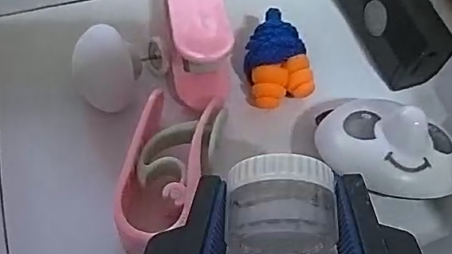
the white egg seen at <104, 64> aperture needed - 2.3 centimetres.
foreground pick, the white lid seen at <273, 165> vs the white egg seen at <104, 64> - The white lid.
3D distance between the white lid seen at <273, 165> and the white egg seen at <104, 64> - 5.7 centimetres.
